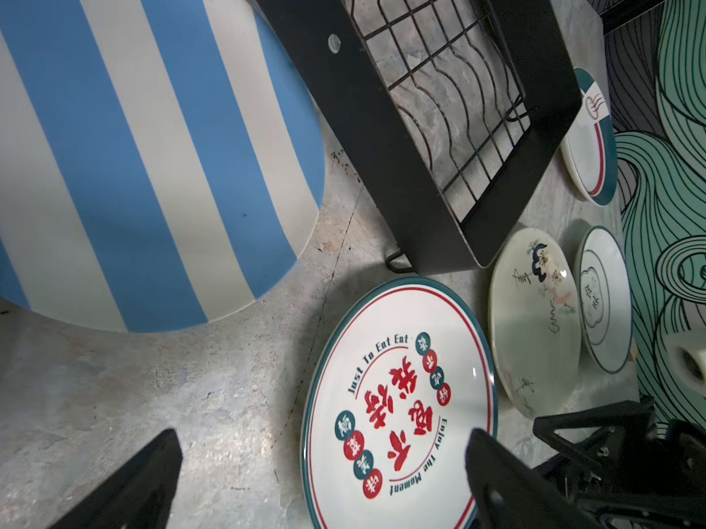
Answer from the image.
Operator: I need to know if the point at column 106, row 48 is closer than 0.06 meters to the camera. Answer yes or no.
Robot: no
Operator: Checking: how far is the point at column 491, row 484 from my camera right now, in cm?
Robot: The point at column 491, row 484 sits about 8.4 centimeters away.
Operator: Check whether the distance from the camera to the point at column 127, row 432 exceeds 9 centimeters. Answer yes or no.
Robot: yes
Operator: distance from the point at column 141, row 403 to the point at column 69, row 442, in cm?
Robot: 3.0 centimeters or so.
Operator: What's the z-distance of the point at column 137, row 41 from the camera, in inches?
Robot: The depth is 6.0 inches.
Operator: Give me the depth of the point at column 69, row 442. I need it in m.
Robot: Roughly 0.122 meters.
